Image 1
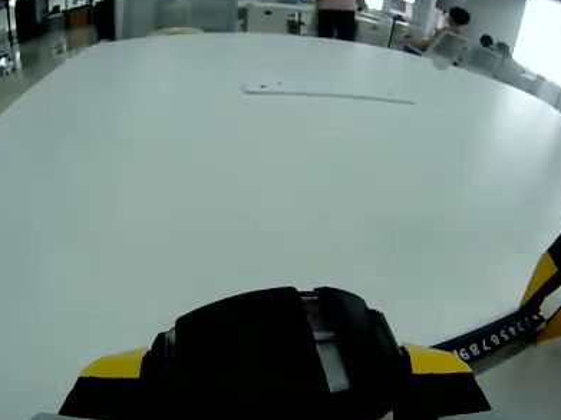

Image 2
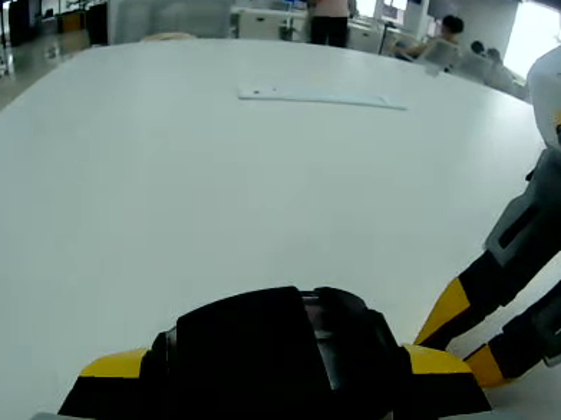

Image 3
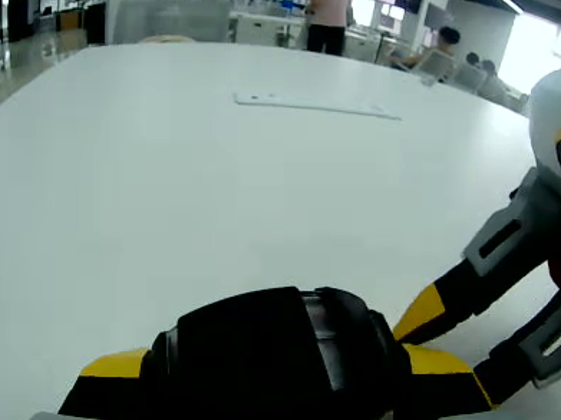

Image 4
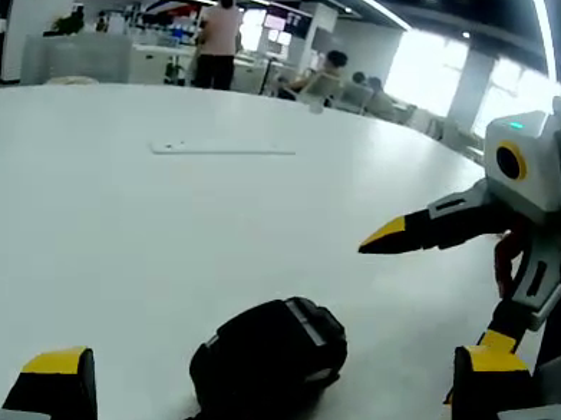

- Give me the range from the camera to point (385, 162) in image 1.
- around 308 mm
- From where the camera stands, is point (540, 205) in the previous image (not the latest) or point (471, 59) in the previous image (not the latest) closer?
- point (540, 205) in the previous image (not the latest)
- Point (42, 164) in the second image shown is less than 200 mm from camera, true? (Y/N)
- N
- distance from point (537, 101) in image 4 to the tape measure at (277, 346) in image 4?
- around 5459 mm
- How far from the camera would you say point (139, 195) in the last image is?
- around 352 mm
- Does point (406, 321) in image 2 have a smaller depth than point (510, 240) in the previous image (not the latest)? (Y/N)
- N
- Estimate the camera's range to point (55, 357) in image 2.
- around 120 mm
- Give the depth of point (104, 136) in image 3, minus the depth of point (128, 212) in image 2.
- 86 mm
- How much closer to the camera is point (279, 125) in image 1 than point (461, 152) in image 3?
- 106 mm
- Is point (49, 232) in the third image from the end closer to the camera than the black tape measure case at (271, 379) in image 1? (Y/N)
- N
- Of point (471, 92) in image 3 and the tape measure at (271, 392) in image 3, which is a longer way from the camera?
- point (471, 92) in image 3
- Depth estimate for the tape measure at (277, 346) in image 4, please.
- around 134 mm
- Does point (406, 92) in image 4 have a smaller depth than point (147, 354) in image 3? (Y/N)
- N
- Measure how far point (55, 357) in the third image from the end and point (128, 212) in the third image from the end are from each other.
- around 125 mm
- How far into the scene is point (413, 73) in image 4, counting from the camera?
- around 4967 mm
